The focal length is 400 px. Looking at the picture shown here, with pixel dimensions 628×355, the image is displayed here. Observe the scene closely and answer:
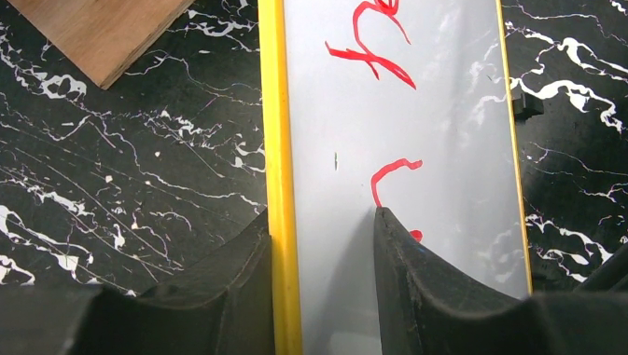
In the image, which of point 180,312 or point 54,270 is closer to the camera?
point 180,312

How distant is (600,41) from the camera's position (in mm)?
347

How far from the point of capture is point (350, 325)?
130 mm

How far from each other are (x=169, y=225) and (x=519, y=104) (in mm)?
326

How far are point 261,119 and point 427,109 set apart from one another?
0.659ft

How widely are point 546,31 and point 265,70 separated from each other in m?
0.34

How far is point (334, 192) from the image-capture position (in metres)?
0.13

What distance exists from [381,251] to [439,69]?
5.05 inches

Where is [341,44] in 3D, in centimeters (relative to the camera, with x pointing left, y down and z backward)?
(-1.0, -4.8, -14.2)

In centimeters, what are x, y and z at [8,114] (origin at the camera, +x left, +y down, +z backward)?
(28.0, -5.9, -38.0)

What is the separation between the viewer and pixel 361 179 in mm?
144

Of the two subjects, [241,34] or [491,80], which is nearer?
[491,80]

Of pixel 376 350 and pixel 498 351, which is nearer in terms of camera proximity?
pixel 498 351

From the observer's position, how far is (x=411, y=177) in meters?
0.17

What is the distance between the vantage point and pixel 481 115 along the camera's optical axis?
0.788ft

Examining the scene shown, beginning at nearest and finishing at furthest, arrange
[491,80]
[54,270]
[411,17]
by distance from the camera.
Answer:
1. [411,17]
2. [491,80]
3. [54,270]

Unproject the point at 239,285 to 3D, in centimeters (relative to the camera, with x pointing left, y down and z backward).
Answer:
(1.4, 2.1, -7.9)

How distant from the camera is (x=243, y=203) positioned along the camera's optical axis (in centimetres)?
35.7

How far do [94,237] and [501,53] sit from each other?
36.6 centimetres

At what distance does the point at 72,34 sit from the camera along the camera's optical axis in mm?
370

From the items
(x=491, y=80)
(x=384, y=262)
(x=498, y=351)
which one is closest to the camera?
(x=498, y=351)

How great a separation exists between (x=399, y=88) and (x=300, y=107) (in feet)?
0.22

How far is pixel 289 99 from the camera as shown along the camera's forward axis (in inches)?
4.71
